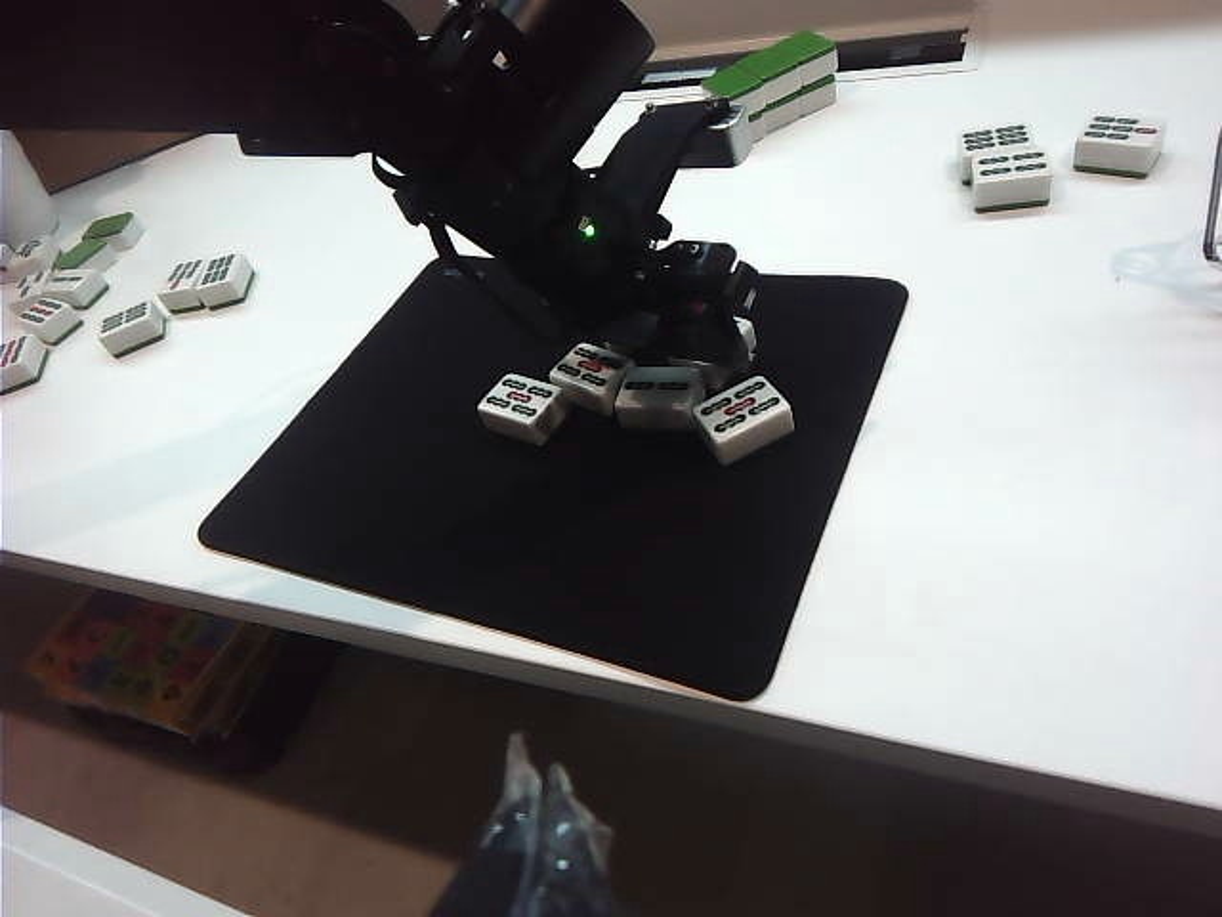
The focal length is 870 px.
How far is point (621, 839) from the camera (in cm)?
116.0
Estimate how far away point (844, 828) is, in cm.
110.4
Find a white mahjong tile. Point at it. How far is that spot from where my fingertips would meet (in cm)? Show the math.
Where the fingertips would meet: at (540, 793), depth ≈ 9.6 cm
White mahjong tile: at (524, 409), depth ≈ 49.9 cm
Forward = object depth - fingertip depth = 49.9 - 9.6 = 40.3 cm
Right of the fingertips ≈ -4.7 cm
Down from the fingertips ≈ -6.4 cm
Straight-line distance = sqrt(forward^2 + right^2 + down^2) = sqrt(40.3^2 + (-4.7)^2 + (-6.4)^2) = 41.1 cm
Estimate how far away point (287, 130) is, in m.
0.313
